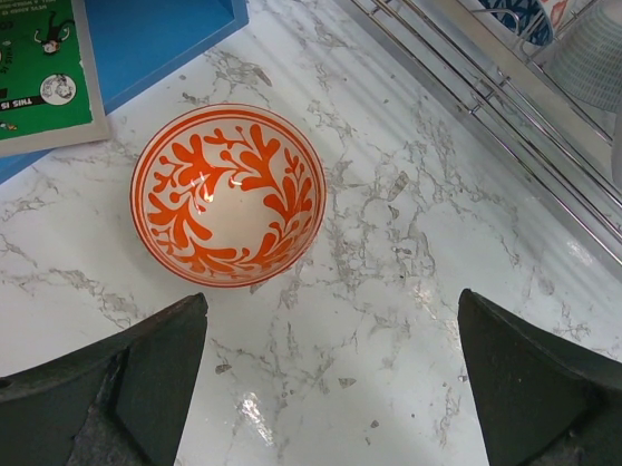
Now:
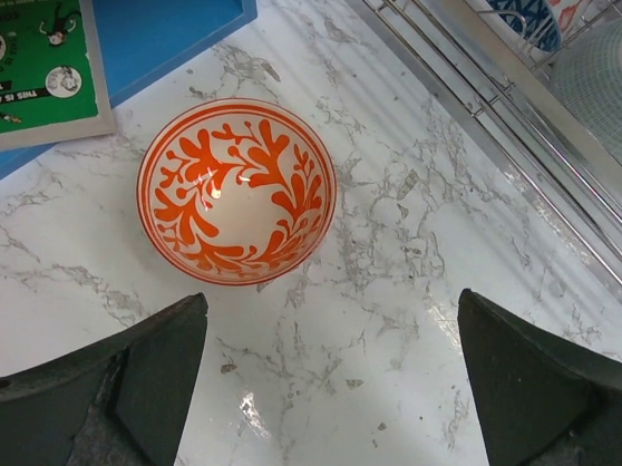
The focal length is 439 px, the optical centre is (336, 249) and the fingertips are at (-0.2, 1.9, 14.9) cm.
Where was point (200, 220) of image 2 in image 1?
[193, 223]
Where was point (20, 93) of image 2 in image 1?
[16, 101]
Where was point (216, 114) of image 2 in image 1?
[208, 119]
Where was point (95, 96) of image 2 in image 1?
[89, 103]
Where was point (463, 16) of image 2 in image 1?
[457, 15]
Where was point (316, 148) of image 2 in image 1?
[305, 152]
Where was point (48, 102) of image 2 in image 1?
[43, 109]
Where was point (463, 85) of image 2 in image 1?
[459, 83]
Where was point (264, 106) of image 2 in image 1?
[255, 111]
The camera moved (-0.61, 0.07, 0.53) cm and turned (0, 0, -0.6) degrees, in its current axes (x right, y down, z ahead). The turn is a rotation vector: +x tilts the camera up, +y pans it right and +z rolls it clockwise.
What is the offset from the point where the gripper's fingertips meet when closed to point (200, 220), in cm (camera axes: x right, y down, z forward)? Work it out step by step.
In image 1: (193, 223)
Lens distortion: small
Without the rotation = (193, 223) rotated by (0, 0, 0.6) degrees = (193, 222)
Disparity in x = 193 - 200 = -7 px, too small to triangulate
Estimated depth ~ 28.9 cm
Right of the camera = (x - centre x) * depth / focal length = (200 - 336) * 28.9 / 439 = -9.0 cm
Down from the camera = (y - centre y) * depth / focal length = (220 - 249) * 28.9 / 439 = -1.9 cm
Offset = (right, down, depth) - fingertips = (-9.0, -1.9, 28.9) - (-0.2, 1.9, 14.9) = (-8.8, -3.8, 14.0) cm
Between the fingers? no
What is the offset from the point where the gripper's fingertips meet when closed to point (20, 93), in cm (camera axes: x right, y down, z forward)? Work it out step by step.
In image 1: (16, 101)
Lens distortion: small
Without the rotation = (16, 101) rotated by (0, 0, 0.6) degrees = (18, 98)
Disparity in y = 98 - 93 = 5 px, too small to triangulate
Estimated depth ~ 27.9 cm
Right of the camera ~ -20.4 cm
Down from the camera ~ -10.1 cm
Offset = (right, down, depth) - fingertips = (-20.4, -10.1, 27.9) - (-0.2, 1.9, 14.9) = (-20.2, -12.0, 13.0) cm
Between the fingers? no
